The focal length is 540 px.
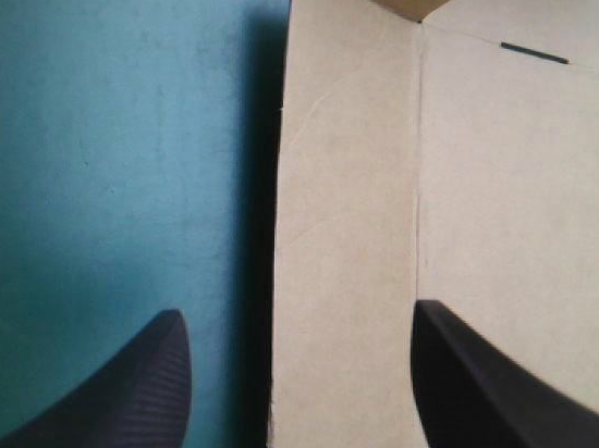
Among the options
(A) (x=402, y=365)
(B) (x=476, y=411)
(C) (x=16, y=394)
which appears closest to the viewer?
(B) (x=476, y=411)

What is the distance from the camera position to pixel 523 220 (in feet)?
1.093

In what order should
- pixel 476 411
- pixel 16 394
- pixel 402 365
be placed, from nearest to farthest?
1. pixel 476 411
2. pixel 16 394
3. pixel 402 365

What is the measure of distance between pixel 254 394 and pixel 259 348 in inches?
0.81

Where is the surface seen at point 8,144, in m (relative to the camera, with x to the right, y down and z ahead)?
(-0.113, -0.031, 0.209)

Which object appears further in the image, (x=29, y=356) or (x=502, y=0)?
(x=502, y=0)

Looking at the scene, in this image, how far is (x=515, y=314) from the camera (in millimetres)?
330

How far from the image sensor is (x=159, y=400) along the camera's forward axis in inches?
3.81

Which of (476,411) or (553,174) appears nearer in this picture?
(476,411)

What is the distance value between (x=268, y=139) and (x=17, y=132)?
0.107 metres

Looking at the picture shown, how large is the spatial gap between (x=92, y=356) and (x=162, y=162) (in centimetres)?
8.5

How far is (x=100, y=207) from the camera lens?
22.3cm

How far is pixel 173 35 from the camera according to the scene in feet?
0.787

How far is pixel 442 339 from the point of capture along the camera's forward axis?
0.098m

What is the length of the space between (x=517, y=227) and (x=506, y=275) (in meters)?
0.030

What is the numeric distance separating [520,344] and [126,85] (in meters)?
0.267

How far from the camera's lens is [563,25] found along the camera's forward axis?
0.354 meters

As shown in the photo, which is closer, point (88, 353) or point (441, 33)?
point (88, 353)

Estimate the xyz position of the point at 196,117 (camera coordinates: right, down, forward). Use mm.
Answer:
(-47, -48, 243)

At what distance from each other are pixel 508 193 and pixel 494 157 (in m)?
0.024

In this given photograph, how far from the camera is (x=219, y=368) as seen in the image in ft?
0.804

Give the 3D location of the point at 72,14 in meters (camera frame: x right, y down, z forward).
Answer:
(-0.094, -0.087, 0.222)

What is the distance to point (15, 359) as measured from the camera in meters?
0.207
